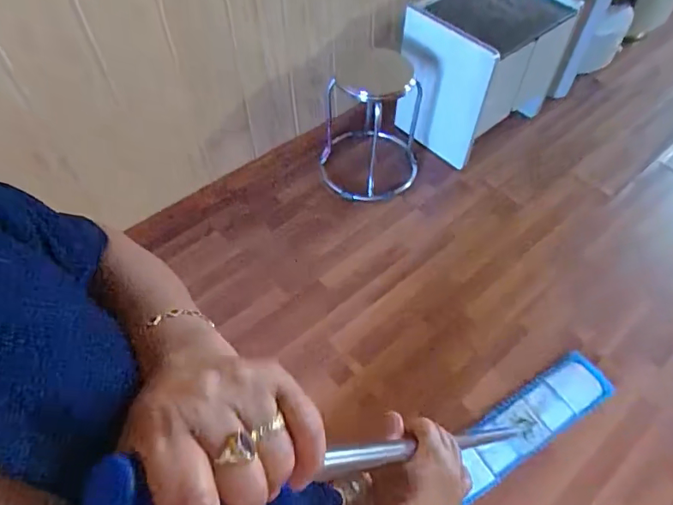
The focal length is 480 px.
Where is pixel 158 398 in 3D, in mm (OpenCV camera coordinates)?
(-74, 61, 200)

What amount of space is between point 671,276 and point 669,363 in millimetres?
353

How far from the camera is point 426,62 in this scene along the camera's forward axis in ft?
5.51

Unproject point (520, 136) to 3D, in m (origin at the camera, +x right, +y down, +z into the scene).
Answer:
(0.747, -0.469, 1.957)

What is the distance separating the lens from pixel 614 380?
1394 mm

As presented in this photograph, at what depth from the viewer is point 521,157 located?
191.8 cm

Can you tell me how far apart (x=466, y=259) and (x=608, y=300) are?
1.502 feet

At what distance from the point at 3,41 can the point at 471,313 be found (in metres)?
1.46

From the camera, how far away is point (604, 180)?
5.929 feet

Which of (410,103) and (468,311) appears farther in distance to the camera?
(410,103)

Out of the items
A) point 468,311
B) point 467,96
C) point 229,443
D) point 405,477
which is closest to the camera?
point 229,443

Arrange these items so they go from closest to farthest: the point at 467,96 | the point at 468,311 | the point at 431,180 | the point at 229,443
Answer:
the point at 229,443
the point at 468,311
the point at 467,96
the point at 431,180

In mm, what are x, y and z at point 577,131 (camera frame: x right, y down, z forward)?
(955, -479, 1916)

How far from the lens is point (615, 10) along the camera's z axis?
180.1 centimetres

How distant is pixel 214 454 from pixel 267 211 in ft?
5.46

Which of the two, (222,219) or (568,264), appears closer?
(568,264)

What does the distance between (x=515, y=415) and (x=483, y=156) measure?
1054 mm

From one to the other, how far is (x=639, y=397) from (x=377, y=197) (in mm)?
1034

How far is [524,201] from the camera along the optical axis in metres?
1.81

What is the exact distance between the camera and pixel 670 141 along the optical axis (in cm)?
188.7

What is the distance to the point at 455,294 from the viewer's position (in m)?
1.54

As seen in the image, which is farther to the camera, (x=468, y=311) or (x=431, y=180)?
(x=431, y=180)

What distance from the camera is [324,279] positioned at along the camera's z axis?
1.72 metres
